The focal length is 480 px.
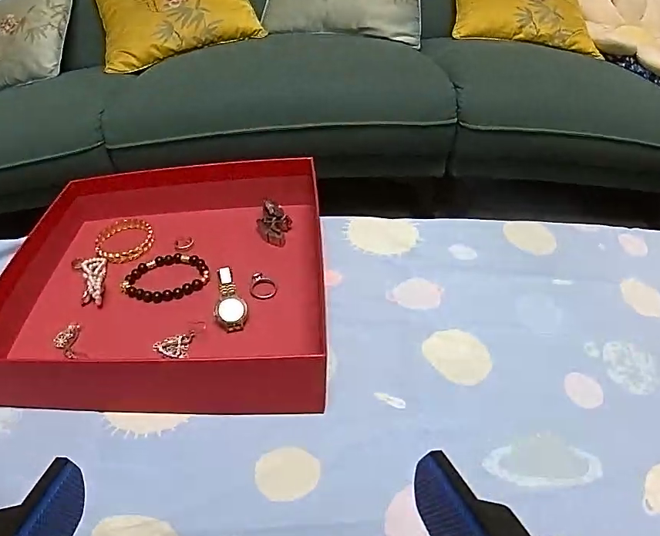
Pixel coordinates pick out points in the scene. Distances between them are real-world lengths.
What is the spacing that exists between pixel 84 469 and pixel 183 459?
5.9cm

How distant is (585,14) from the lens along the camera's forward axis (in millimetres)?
1098

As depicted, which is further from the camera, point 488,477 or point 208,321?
point 208,321

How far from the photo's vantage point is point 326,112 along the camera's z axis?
849 mm

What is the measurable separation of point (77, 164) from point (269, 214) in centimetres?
67.0

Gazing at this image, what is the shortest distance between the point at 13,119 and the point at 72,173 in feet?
0.737

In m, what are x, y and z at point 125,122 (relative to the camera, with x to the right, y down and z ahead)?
(-0.389, -0.298, 0.844)

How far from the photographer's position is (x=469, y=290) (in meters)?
0.345

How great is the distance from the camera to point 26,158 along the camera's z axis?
83.7 centimetres

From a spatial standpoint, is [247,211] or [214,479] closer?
[214,479]

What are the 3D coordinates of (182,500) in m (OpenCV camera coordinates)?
(-0.073, 0.118, 0.213)

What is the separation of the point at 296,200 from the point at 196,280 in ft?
0.439

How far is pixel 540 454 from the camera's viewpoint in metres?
0.234

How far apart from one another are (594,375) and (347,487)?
7.21 inches

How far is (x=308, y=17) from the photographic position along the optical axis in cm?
110.6

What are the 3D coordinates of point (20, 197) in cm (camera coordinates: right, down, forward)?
(-70.2, -18.6, 92.2)

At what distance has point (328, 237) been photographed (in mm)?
399

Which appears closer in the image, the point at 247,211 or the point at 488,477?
the point at 488,477

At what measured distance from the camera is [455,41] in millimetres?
1073

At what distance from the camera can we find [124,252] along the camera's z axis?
378 mm

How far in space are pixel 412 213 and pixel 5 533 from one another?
114.1 cm

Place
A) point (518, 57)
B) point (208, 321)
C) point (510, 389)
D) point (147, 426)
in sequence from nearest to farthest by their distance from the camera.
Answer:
point (147, 426)
point (510, 389)
point (208, 321)
point (518, 57)

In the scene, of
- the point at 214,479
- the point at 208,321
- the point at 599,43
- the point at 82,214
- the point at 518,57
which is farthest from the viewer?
the point at 599,43
